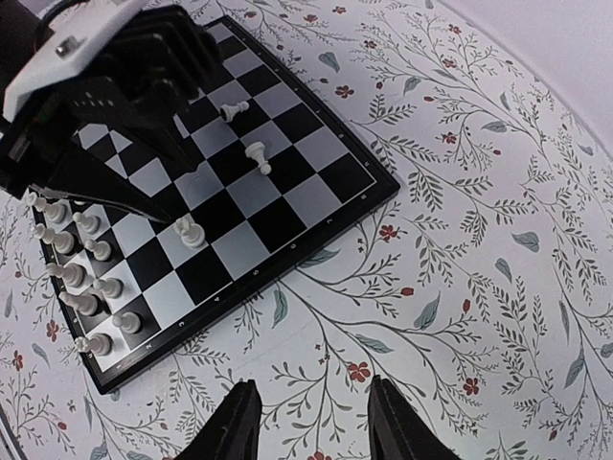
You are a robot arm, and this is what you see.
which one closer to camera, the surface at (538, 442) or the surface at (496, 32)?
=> The surface at (538, 442).
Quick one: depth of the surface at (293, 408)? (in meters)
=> 0.206 meters.
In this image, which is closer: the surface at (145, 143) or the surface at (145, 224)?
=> The surface at (145, 143).
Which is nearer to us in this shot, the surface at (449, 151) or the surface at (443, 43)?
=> The surface at (449, 151).
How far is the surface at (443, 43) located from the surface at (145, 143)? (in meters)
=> 0.336 meters.
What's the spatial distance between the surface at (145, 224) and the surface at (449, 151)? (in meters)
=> 0.264 meters.
